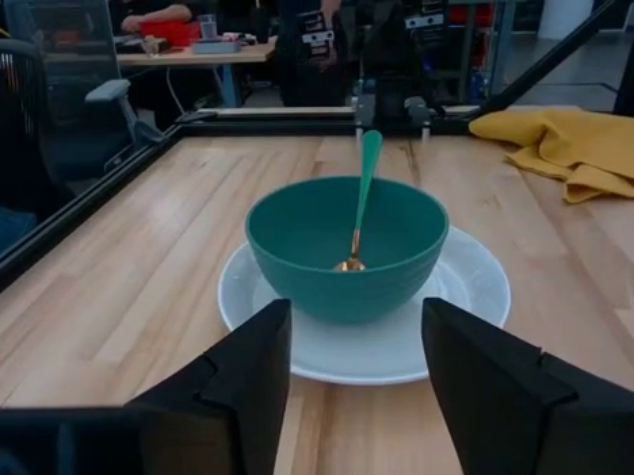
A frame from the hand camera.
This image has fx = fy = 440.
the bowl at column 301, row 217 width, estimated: 5 inches.
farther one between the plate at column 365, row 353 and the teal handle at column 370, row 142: The teal handle.
